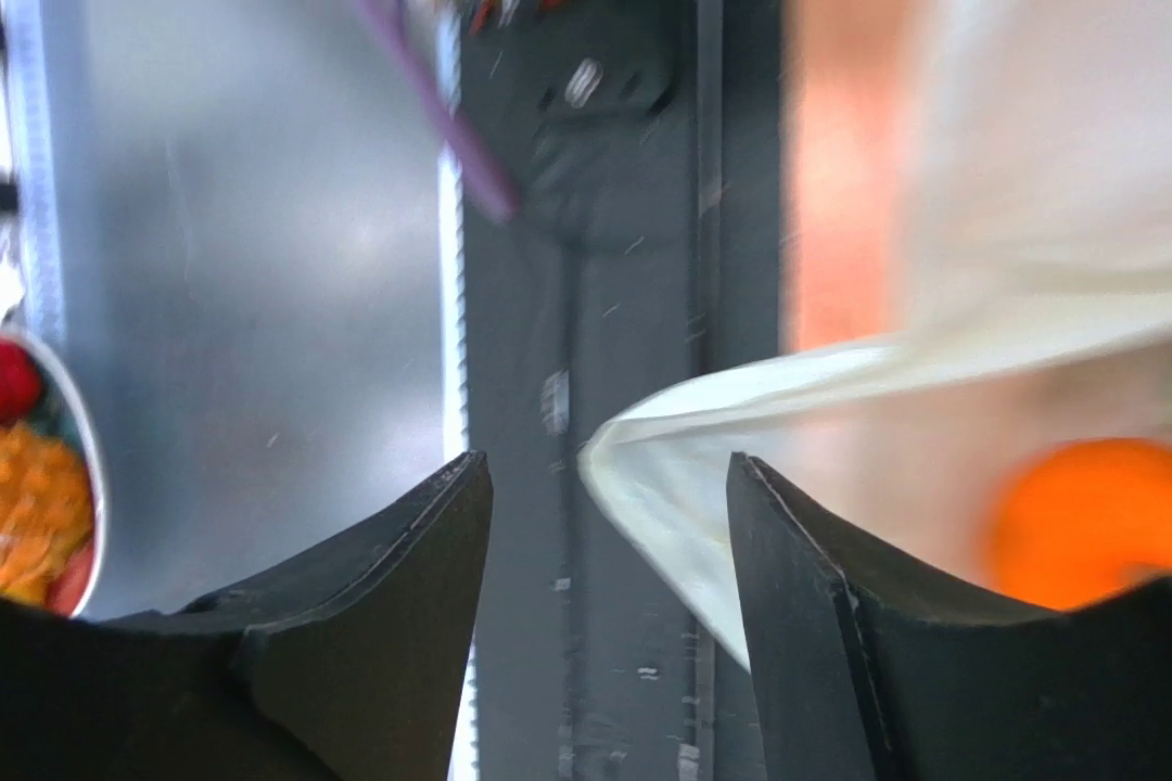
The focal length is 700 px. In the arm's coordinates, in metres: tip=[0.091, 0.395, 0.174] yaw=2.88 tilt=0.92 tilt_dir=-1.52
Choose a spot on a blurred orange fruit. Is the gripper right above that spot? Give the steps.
Blurred orange fruit: at (1119, 521)
Going straight down, the gripper lands at: (749, 420)
Error right in the picture ~ 0.120 m
Error up in the picture ~ -0.027 m
Picture right, in the arm's axes = (cos(yaw), sin(yaw)) = (cos(2.88), sin(2.88)) = (-0.966, 0.259)
Picture up, in the arm's axes = (-sin(yaw), cos(yaw)) = (-0.259, -0.966)
Move = error right * picture right + error up * picture up = 0.120 * (-0.966, 0.259) + (-0.027) * (-0.259, -0.966) = (-0.109, 0.057) m
Target = tip + move = (0.091, 0.395) + (-0.109, 0.057) = (-0.018, 0.452) m
Length of the move = sqrt((-0.109)**2 + 0.057**2) = 0.123 m
Lined up (within 0.02 m)? 0.123 >= 0.02, so no
